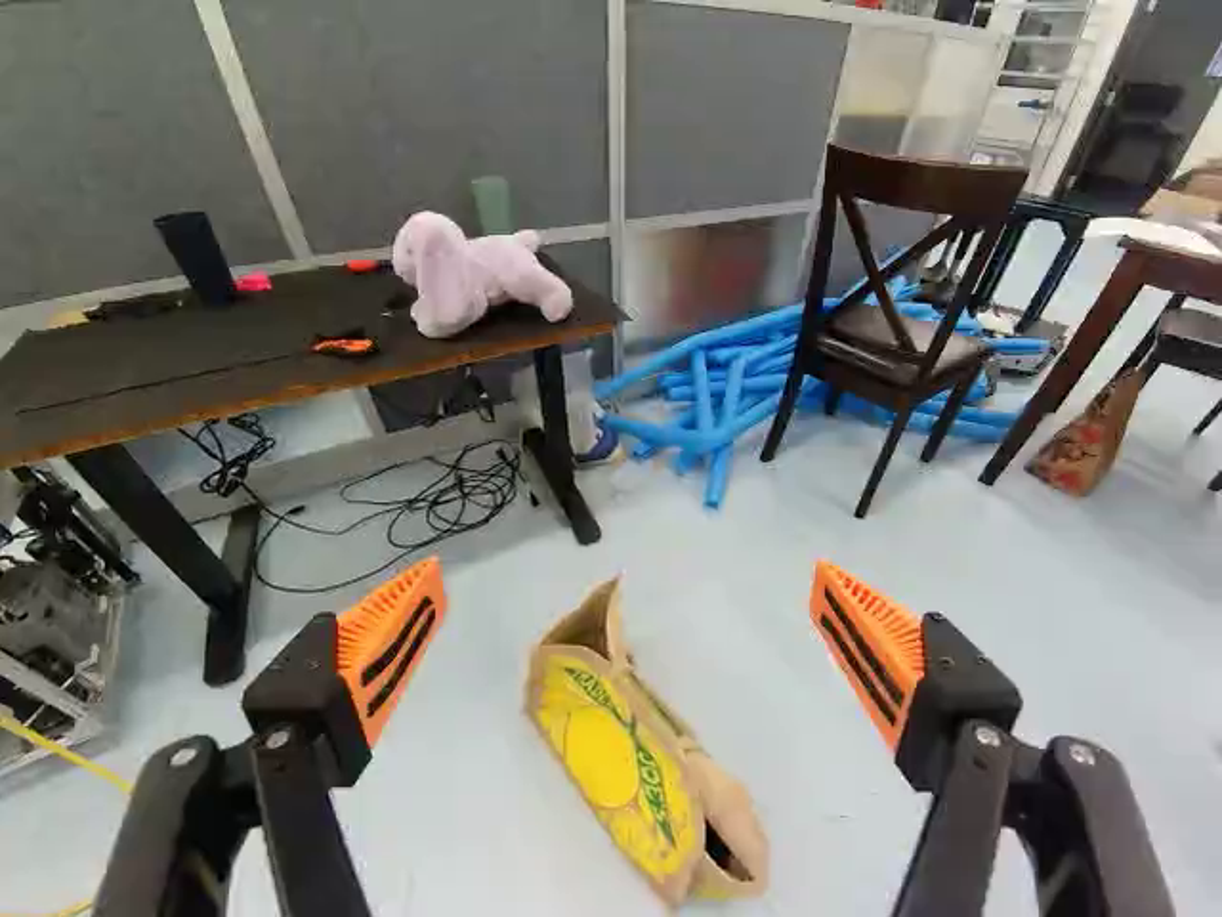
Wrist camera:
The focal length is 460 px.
Order the pink plush toy near (x=461, y=276) and the bag near (x=1075, y=459) by distance to the camera: which is closest?
The pink plush toy is in front.
Tell me the actual length of the bag near (x=1075, y=459).
Probably 35.9 centimetres.
How far off is the bag near (x=1075, y=459) from the pink plush toy near (x=461, y=276)?
Looks like 181.5 centimetres.
